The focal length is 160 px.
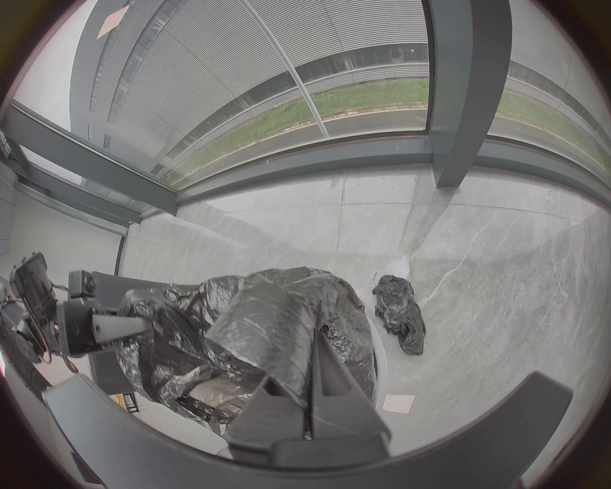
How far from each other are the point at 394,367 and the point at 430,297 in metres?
0.183

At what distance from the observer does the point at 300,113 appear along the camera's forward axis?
392mm

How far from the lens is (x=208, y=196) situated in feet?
2.509

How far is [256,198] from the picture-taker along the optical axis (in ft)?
1.973

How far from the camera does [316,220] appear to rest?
474 mm

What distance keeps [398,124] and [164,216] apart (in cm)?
156.8

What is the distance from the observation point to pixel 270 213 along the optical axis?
21.90 inches

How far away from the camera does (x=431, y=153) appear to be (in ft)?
1.050

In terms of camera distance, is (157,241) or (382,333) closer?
(382,333)

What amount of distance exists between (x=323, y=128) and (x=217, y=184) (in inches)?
20.93

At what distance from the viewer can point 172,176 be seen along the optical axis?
0.725 meters

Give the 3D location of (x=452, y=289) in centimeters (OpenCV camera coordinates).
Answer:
(33.4, 10.0, 28.8)

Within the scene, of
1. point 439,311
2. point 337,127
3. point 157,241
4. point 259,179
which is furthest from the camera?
point 157,241

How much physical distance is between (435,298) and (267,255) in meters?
0.479

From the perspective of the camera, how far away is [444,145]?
251 mm

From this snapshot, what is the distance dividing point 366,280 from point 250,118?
55.1 cm

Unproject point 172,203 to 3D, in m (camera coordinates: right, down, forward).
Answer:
(-0.896, -0.282, 0.907)

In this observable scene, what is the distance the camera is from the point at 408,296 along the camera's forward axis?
0.283 meters

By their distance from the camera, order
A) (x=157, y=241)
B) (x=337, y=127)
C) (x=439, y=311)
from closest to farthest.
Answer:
(x=439, y=311) < (x=337, y=127) < (x=157, y=241)

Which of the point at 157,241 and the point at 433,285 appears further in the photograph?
the point at 157,241

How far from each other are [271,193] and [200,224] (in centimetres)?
46.1

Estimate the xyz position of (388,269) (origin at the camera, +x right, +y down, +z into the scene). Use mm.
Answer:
(190, 55, 350)

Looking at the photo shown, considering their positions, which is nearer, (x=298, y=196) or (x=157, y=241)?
(x=298, y=196)
